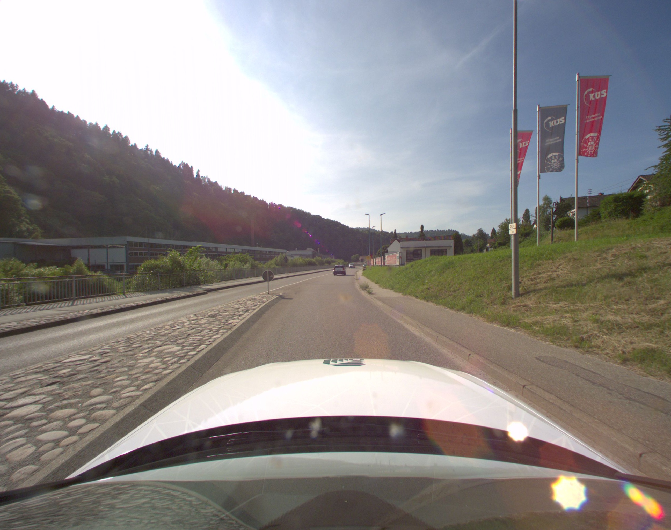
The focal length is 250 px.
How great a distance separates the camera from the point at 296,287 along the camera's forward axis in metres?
18.7

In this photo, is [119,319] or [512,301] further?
[119,319]

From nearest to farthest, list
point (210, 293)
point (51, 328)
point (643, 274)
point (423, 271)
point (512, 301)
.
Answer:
point (643, 274)
point (512, 301)
point (51, 328)
point (423, 271)
point (210, 293)

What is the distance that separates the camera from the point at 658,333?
11.2 ft

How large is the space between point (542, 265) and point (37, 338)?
13.8m

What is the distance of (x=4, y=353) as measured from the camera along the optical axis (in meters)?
5.33

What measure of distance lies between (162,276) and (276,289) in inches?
308

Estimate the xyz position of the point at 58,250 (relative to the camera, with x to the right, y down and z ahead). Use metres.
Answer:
(-77.41, -3.60, 68.92)

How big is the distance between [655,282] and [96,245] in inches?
3686

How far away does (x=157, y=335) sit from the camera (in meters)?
5.36

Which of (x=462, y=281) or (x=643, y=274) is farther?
(x=462, y=281)

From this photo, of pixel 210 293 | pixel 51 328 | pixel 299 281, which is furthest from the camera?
pixel 299 281

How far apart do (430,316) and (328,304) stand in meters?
4.39

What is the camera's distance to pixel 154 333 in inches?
220

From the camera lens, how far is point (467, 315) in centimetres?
655

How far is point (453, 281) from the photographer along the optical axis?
9384 mm

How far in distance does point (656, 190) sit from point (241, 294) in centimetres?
4899

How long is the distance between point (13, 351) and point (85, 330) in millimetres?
1824

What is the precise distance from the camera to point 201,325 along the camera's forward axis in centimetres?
631

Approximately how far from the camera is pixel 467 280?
8679 mm

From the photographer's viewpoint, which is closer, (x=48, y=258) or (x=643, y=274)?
(x=643, y=274)

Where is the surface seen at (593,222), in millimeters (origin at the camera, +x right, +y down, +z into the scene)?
(47850, -7625, 47414)

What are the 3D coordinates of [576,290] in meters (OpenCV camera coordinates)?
(4.89, 0.56, 5.20)
